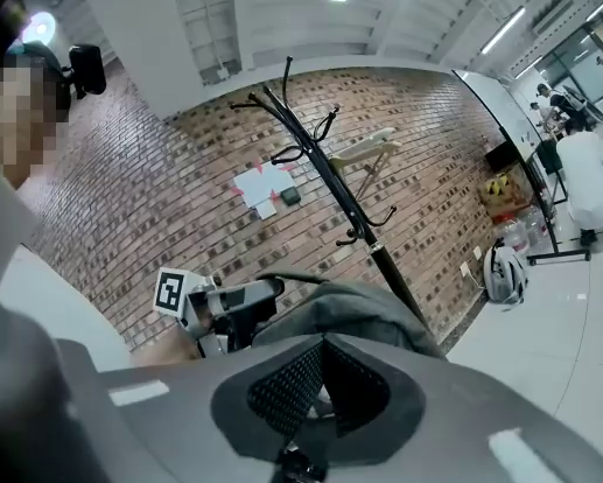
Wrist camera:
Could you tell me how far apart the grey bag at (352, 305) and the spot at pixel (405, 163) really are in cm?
My estimate is 131cm.
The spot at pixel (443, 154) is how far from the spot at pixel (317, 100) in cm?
~114cm
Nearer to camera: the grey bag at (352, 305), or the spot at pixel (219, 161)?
The grey bag at (352, 305) is closest.
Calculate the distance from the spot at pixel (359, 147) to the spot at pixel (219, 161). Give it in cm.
That's roughly 90cm.
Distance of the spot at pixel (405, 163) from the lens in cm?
I'd say 107cm.
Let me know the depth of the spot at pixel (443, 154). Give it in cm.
Maybe 113cm.
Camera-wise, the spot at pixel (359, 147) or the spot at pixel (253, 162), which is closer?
The spot at pixel (359, 147) is in front.
